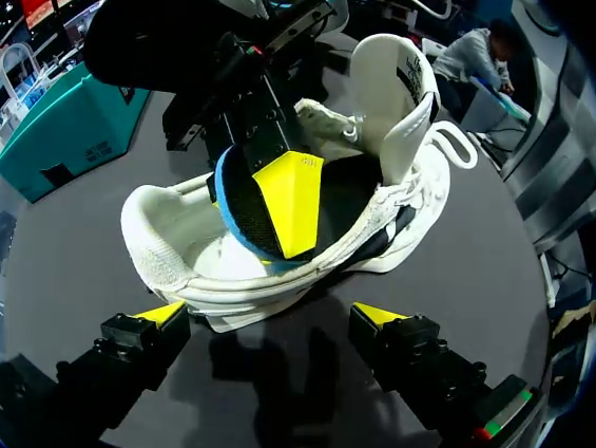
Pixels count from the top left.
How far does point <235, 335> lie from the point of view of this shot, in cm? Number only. 16.1
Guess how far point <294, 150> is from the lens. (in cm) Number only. 7.7
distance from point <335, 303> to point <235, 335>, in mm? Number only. 87
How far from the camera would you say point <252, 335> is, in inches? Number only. 6.4
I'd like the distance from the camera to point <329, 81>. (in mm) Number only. 351
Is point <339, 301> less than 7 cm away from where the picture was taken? no
